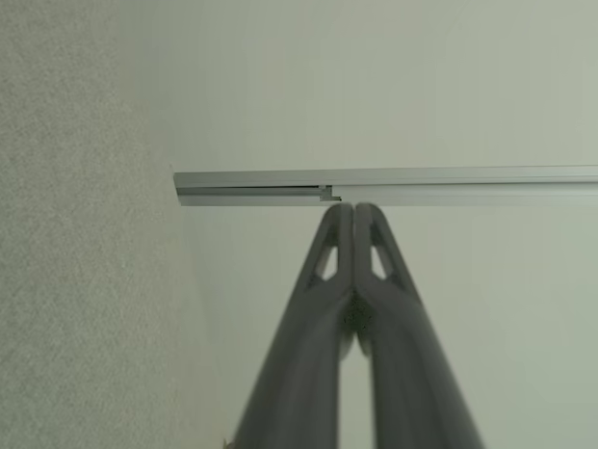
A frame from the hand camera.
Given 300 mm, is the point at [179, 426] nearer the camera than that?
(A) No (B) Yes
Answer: (A) No
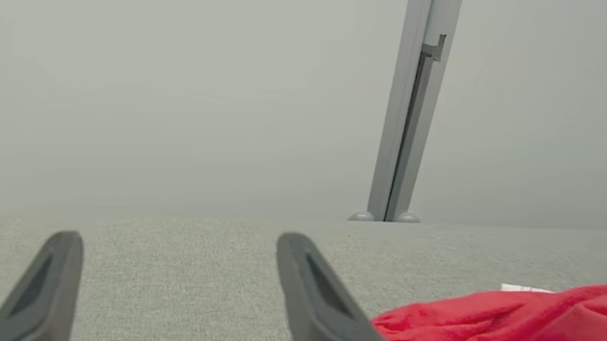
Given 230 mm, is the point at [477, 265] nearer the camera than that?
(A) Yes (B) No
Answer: (B) No
